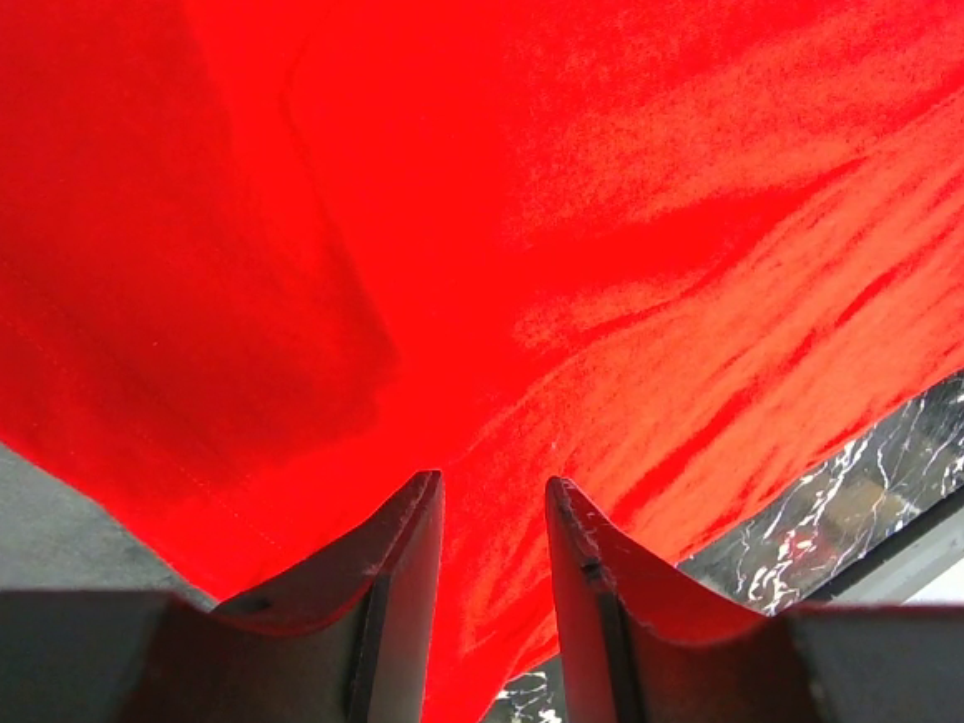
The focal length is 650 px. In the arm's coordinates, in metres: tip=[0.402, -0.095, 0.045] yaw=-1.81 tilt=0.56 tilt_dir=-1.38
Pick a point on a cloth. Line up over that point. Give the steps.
Cloth: pixel (304, 253)
Where the gripper would land: (436, 416)
Gap right in the picture ≈ -0.027 m
Gap up in the picture ≈ 0.052 m
Picture right, in the arm's axes = (cos(yaw), sin(yaw)) = (cos(-1.81), sin(-1.81)) = (-0.237, -0.972)
Picture up, in the arm's axes = (-sin(yaw), cos(yaw)) = (0.972, -0.237)
Move = gap right × picture right + gap up × picture up = -0.027 × (-0.237, -0.972) + 0.052 × (0.972, -0.237) = (0.057, 0.014) m
New position = tip + move = (0.402, -0.095) + (0.057, 0.014) = (0.459, -0.081) m
Length of the move = √(0.057² + 0.014²) = 0.059 m
Lined up already (within 0.02 m)? 0.059 ≥ 0.02, so no
